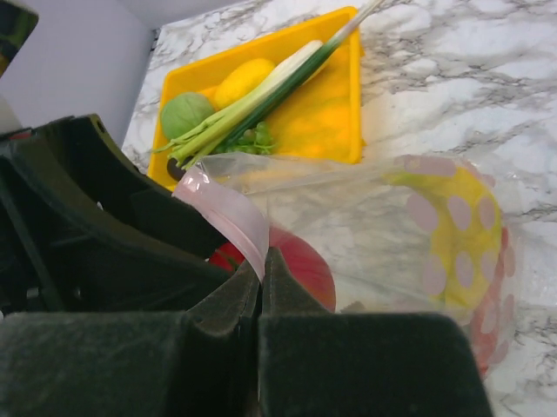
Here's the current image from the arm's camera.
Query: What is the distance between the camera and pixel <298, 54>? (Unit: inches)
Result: 20.1 in
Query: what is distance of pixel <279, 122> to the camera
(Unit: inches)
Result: 21.9 in
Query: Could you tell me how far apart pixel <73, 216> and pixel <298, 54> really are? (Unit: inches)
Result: 18.5 in
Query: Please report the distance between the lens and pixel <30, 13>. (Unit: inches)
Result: 5.6 in
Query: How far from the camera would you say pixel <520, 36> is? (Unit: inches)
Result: 16.5 in
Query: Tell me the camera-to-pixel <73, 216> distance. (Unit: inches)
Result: 4.6 in
